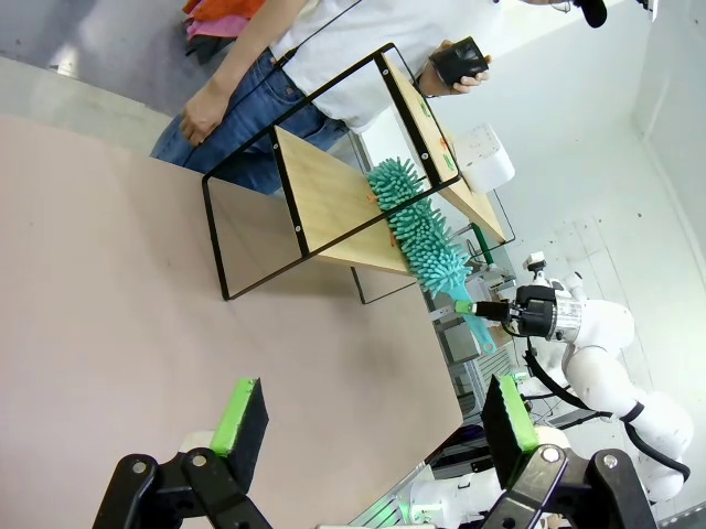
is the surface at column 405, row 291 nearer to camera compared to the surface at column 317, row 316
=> No
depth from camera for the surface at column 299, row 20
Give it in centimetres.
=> Around 63.2 cm
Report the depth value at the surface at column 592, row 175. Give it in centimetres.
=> Around 333.1 cm
